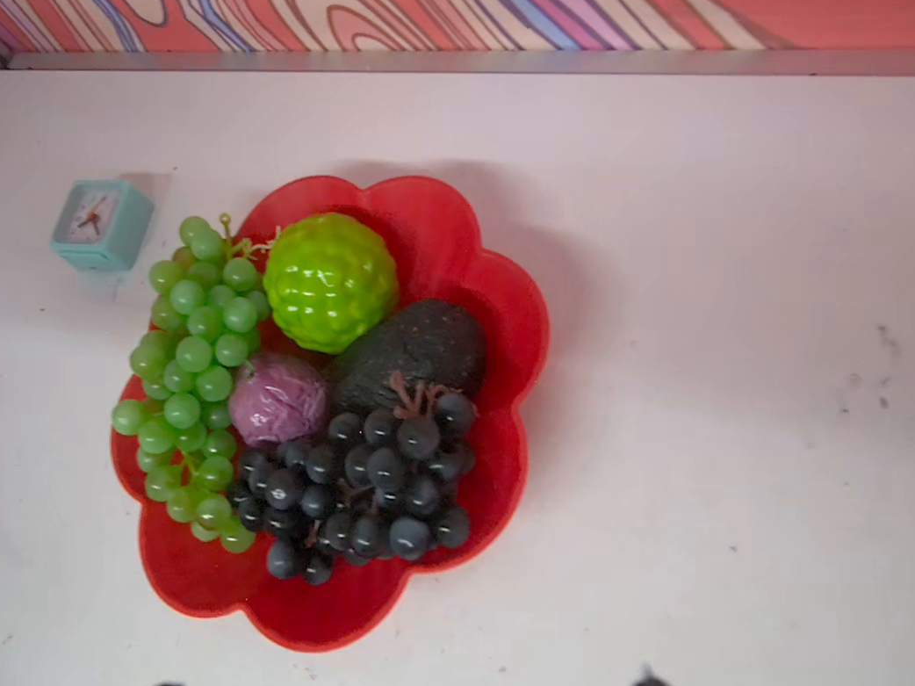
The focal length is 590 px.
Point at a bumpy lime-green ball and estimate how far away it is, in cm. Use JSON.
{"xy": [328, 263], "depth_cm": 33.0}
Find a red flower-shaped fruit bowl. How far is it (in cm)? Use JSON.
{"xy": [211, 582], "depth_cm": 31.0}
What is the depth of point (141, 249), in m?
0.474
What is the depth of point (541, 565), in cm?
30.5
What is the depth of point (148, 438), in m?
0.325
